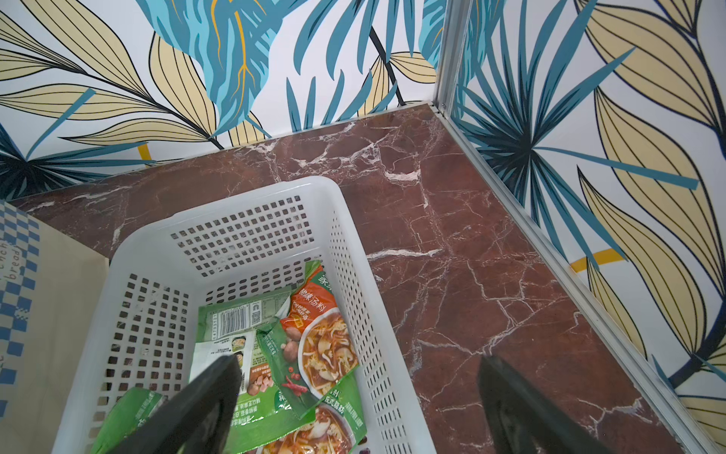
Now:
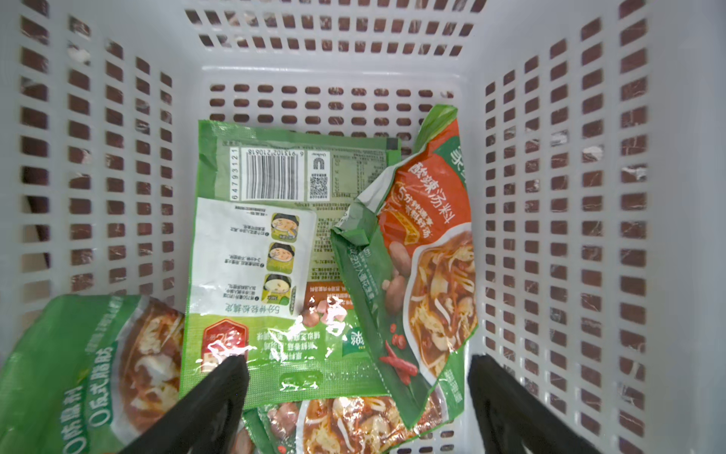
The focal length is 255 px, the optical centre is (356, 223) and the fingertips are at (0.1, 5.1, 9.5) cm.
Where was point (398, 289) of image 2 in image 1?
[292, 348]
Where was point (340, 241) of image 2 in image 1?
[260, 333]
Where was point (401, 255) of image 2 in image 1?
[294, 332]
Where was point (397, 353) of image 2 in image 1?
[294, 381]
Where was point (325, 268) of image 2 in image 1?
[260, 357]
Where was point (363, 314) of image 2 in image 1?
[273, 366]
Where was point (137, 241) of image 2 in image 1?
[164, 370]
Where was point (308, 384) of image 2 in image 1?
[255, 437]
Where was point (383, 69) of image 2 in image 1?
[286, 256]
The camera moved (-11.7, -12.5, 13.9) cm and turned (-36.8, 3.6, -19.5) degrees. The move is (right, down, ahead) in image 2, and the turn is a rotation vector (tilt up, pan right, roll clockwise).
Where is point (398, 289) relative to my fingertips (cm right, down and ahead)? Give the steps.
In image 1: (292, 348)
Lens distortion: small, but non-square pixels can throw off triangulation
Estimated depth ≈ 14.4 cm
Right of the camera ≈ 2.4 cm
Down from the camera ≈ 3.5 cm
Offset = (right, down, depth) - fingertips = (2.4, 3.5, 14.4) - (0.1, 5.1, 9.5) = (2.3, -1.6, 4.9) cm
Is that point where the fingertips would close? no
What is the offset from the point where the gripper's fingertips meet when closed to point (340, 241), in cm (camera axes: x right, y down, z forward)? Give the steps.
In image 1: (260, 333)
Lens distortion: small, but non-square pixels can throw off triangulation
Estimated depth ≈ 13.8 cm
Right of the camera = (x - centre x) × depth / focal length = (340 - 356) × 13.8 / 255 = -0.9 cm
Down from the camera = (y - centre y) × depth / focal length = (241 - 223) × 13.8 / 255 = 1.0 cm
Offset = (right, down, depth) - fingertips = (-0.9, 1.0, 13.8) - (0.1, 5.1, 9.5) = (-1.0, -4.1, 4.3) cm
Is that point where the fingertips would close? no
